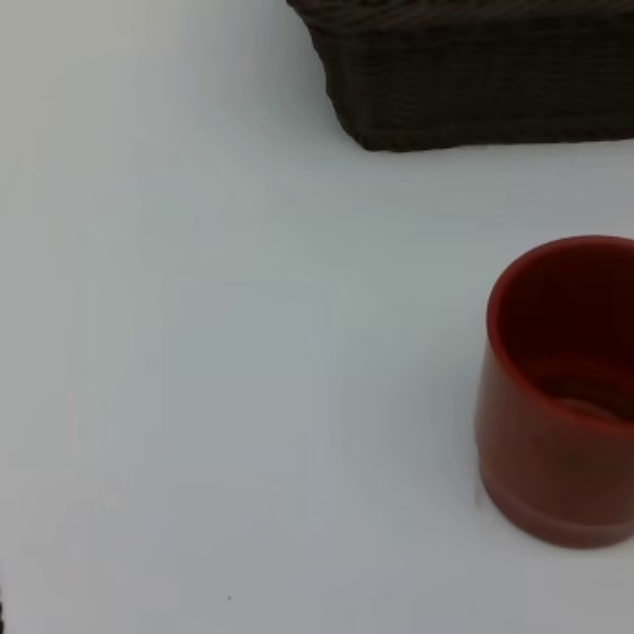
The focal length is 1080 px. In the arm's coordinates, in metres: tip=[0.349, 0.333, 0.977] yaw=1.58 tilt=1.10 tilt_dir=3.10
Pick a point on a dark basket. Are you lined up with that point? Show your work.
Dark basket: at (566, 15)
Going straight down, the gripper lands: below the image
Error right in the image ≈ 0.130 m
Error up in the image ≈ 0.348 m
Image right, in the arm's axes = (cos(yaw), sin(yaw)) = (cos(1.58), sin(1.58)) = (-0.009, 1.000)
Image up, in the arm's axes = (-sin(yaw), cos(yaw)) = (-1.000, -0.009)
Move = error right × image right + error up × image up = 0.130 × (-0.009, 1.000) + 0.348 × (-1.000, -0.009) = (-0.349, 0.127) m
Goal = tip + move = (0.349, 0.333) + (-0.349, 0.127) = (0.000, 0.460) m
Distance to move = √((-0.349)² + 0.127²) = 0.371 m
Lined up (within 0.02 m)? 0.371 ≥ 0.02, so no
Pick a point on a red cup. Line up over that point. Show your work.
Red cup: at (611, 380)
Going straight down, the gripper lands: below the image
Error right in the image ≈ 0.145 m
Error up in the image ≈ 0.204 m
Image right, in the arm's axes = (cos(yaw), sin(yaw)) = (cos(1.58), sin(1.58)) = (-0.009, 1.000)
Image up, in the arm's axes = (-sin(yaw), cos(yaw)) = (-1.000, -0.009)
Move = error right × image right + error up × image up = 0.145 × (-0.009, 1.000) + 0.204 × (-1.000, -0.009) = (-0.205, 0.143) m
Goal = tip + move = (0.349, 0.333) + (-0.205, 0.143) = (0.144, 0.476) m
Distance to move = √((-0.205)² + 0.143²) = 0.250 m
Lined up before moving (within 0.02 m)? 0.250 ≥ 0.02, so no
